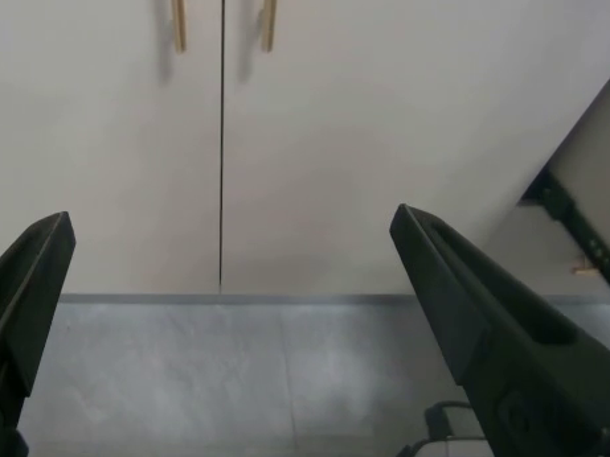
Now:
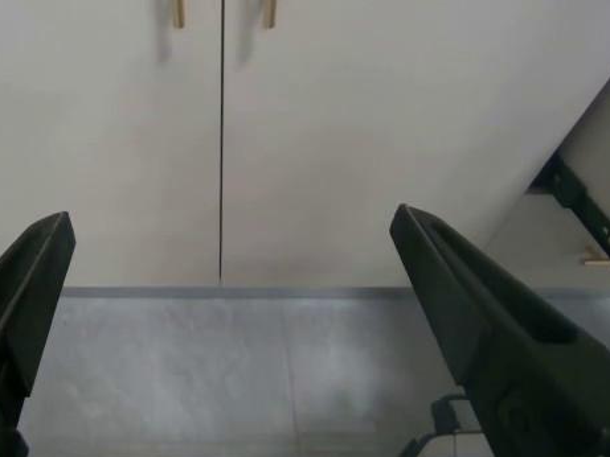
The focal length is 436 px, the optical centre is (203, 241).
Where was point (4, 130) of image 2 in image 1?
[11, 144]
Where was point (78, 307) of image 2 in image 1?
[81, 312]
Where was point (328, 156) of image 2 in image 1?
[326, 169]
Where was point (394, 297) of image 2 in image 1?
[393, 304]
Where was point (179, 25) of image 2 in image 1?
[181, 48]
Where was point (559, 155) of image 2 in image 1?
[549, 168]
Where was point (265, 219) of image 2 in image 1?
[264, 229]
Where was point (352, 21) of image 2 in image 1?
[348, 43]
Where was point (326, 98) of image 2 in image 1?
[323, 114]
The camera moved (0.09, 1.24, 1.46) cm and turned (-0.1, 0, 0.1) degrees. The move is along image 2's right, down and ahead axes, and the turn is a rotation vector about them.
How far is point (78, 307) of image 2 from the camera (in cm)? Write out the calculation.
In image 1: (81, 312)
Lens distortion: small
With the camera's turn undone = (81, 312) rotated by (0.1, 0, -0.1) degrees = (81, 311)
Parallax in y = 311 - 307 = 4 px, too small to triangulate
Depth by eye ≈ 79.5 cm
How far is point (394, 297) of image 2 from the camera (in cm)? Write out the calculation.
In image 1: (393, 304)
Lens distortion: small
With the camera's turn undone = (393, 304) rotated by (0.1, 0, -0.1) degrees = (393, 303)
Parallax in y = 303 - 297 = 6 px, too small to triangulate
Depth by eye ≈ 80.8 cm
